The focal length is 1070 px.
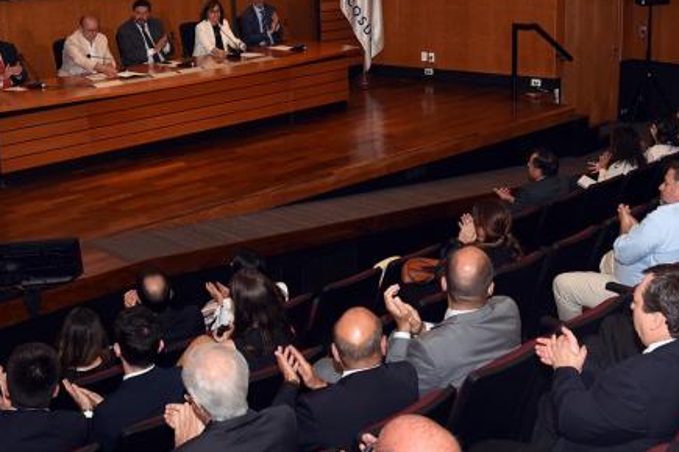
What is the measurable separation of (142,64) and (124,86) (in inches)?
43.5

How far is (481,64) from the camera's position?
443 inches

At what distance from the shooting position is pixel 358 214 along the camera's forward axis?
6.93 m

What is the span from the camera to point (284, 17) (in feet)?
38.9

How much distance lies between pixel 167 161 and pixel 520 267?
14.8 ft

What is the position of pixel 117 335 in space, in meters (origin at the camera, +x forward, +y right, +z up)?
(3.83, -0.77, -0.38)

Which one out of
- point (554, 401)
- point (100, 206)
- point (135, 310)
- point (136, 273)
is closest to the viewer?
point (554, 401)

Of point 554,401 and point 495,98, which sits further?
point 495,98

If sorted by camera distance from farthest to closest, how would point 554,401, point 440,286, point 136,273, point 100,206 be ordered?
point 100,206
point 136,273
point 440,286
point 554,401

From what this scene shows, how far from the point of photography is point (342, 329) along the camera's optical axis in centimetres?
343

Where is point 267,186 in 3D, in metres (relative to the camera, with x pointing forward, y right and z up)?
(7.83, -0.52, 0.29)

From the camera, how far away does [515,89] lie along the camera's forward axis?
10690mm

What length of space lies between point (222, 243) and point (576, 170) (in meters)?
4.46

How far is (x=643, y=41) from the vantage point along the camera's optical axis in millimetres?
11594

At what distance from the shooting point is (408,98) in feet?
35.6

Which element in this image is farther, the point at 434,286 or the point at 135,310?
the point at 434,286

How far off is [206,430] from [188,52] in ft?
24.6

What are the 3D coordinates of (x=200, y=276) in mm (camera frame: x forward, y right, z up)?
(6435, -820, -295)

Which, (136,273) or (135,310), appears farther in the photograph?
(136,273)

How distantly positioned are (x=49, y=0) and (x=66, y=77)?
1.53m

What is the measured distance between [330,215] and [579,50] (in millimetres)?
4970

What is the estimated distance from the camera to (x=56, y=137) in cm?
814

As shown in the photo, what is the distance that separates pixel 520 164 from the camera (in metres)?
9.98
